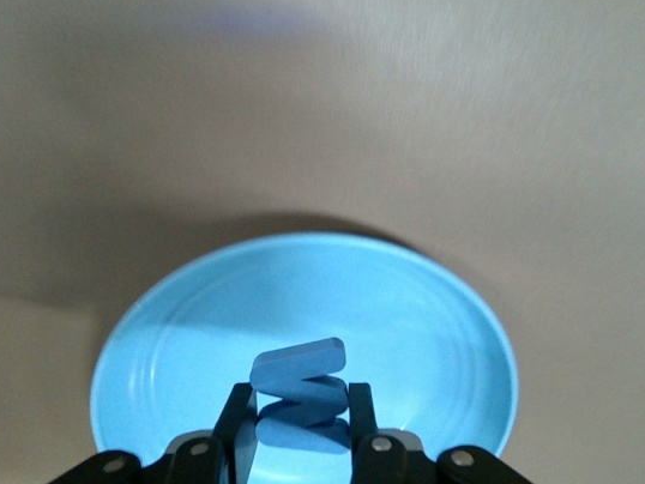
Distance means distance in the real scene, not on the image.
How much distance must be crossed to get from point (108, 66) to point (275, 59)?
0.061 metres

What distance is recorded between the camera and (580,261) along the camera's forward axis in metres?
0.218

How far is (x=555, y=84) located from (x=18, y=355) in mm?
266

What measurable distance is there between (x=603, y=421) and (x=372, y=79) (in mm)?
234

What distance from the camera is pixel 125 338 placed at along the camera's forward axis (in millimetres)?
194

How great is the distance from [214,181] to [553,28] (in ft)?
0.478

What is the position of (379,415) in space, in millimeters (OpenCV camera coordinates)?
(30, 91, 245)

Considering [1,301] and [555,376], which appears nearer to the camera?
[1,301]

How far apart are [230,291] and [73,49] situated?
0.364 ft

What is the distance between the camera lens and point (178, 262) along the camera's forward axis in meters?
0.204

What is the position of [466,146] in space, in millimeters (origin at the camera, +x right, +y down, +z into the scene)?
(60, -40, 191)

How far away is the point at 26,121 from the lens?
0.176 metres

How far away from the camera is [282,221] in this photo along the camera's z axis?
0.654 feet

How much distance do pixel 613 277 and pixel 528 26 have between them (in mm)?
128

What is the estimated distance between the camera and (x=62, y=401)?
0.232 m

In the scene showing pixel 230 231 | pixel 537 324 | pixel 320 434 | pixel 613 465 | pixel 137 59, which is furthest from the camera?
pixel 613 465

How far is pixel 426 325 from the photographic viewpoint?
0.222 m

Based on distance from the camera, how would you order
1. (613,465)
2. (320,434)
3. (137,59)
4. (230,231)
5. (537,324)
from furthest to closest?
(613,465) > (537,324) > (230,231) > (137,59) > (320,434)

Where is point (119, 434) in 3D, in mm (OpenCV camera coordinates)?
(-95, 90, 218)

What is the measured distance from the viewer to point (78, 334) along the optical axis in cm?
21.7

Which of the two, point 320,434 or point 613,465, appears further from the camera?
point 613,465

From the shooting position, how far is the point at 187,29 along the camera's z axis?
0.546ft
